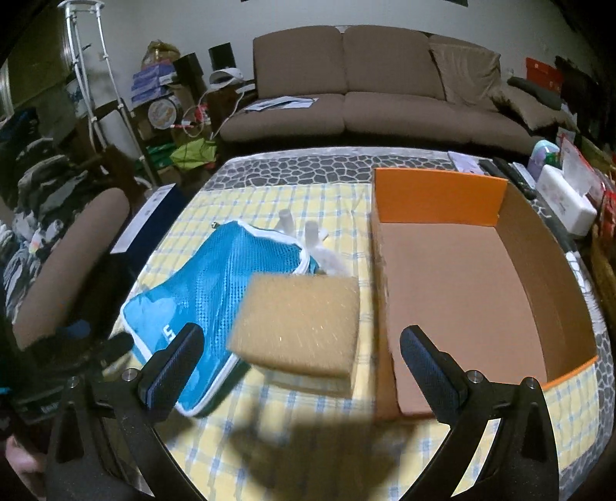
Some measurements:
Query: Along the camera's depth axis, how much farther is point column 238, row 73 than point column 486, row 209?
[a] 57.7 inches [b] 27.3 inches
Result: b
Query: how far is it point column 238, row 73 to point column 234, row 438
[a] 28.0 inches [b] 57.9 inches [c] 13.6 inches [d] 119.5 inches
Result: b
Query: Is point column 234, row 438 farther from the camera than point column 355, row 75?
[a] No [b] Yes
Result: a
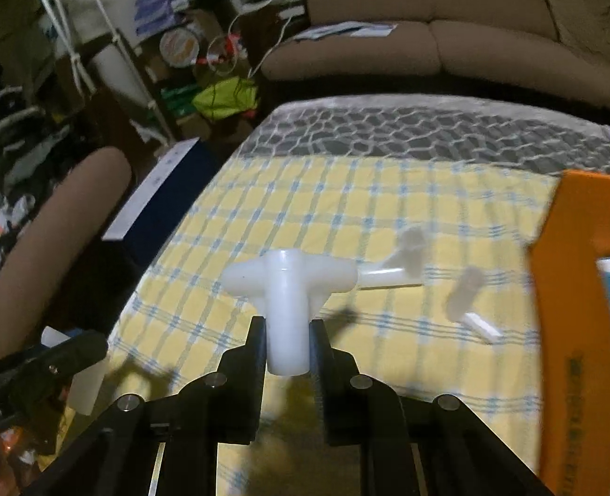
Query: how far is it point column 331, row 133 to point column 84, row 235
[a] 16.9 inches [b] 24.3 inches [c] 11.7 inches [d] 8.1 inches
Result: b
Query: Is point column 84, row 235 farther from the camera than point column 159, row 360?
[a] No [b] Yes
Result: b
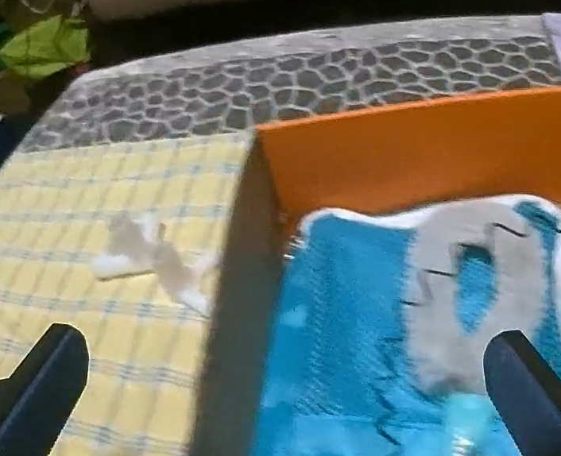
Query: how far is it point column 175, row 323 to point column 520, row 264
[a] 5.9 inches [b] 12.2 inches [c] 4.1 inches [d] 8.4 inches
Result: d
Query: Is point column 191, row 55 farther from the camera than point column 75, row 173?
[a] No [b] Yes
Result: b
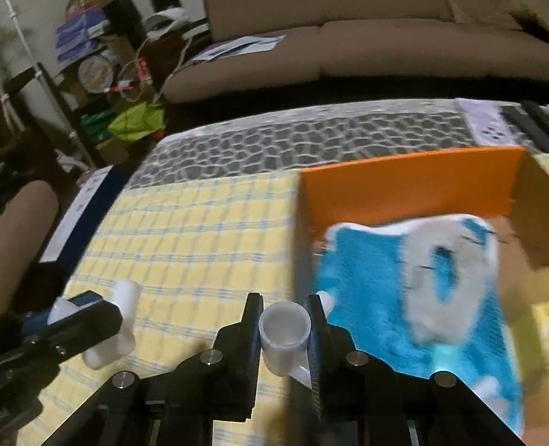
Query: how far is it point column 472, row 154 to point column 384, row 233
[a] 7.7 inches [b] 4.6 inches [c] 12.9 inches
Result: b
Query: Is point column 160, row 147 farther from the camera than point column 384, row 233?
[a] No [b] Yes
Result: b
